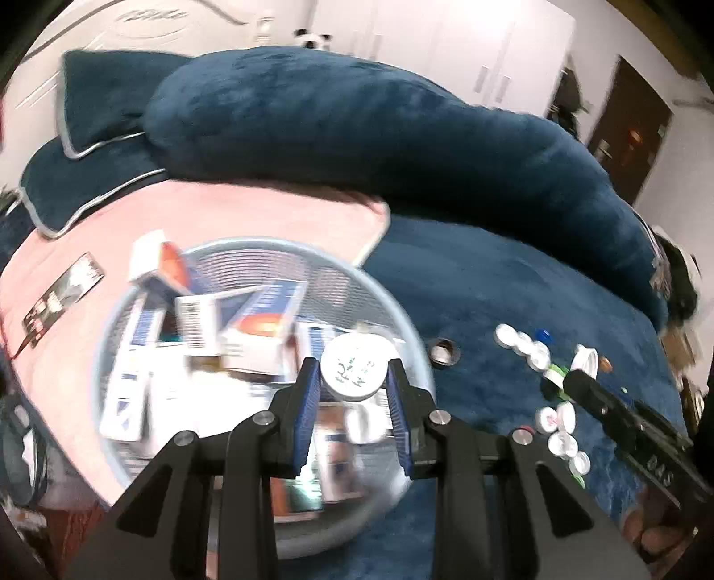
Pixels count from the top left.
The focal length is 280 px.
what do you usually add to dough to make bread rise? yeast
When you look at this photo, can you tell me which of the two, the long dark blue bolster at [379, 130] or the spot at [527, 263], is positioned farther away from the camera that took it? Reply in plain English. The spot at [527, 263] is farther.
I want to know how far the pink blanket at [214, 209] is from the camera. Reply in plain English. The camera is 41.3 centimetres from the pink blanket at [214, 209].
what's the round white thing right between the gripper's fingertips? a white bottle cap
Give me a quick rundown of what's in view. A round grey basket full of small boxes and packets sits on a bed with dark blue and pink fabric. A long dark blue roll and pillows lie behind it, and several white caps are scattered on the right. A black gripper is in front, with white cabinets and a brown door in the background.
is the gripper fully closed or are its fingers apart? The fingers are apart, with a white cap between them.
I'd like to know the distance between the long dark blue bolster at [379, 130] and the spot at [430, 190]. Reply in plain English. Roughly 15.7 centimetres.
